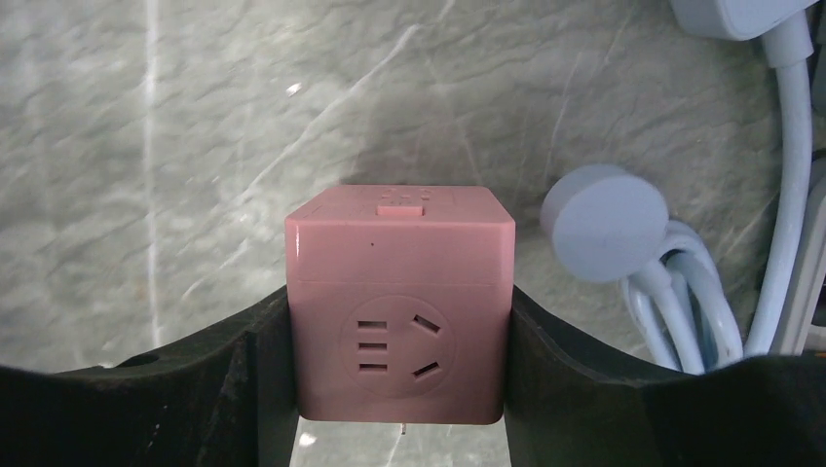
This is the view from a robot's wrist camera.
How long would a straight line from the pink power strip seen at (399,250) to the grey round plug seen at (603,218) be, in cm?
6.6 centimeters

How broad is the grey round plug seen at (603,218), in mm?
34 millimeters

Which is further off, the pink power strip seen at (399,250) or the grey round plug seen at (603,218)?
the grey round plug

